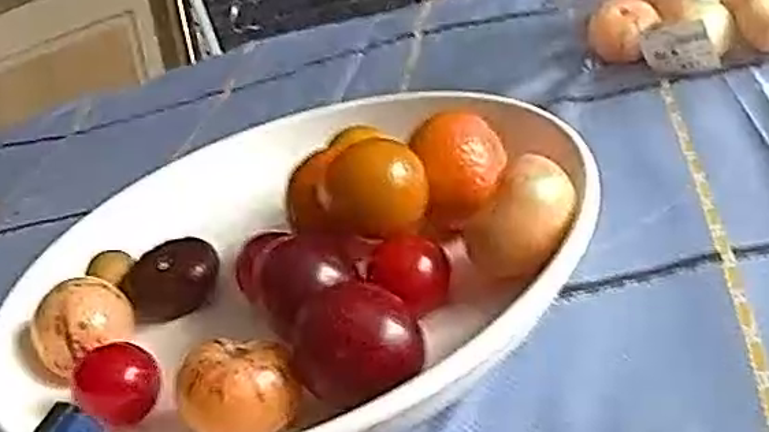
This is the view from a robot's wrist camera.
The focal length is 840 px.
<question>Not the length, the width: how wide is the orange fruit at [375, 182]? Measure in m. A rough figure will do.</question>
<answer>roughly 0.04 m</answer>
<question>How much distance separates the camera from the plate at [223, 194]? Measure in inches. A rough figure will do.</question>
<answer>roughly 17 in</answer>
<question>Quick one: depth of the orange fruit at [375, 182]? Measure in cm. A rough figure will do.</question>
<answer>roughly 30 cm</answer>
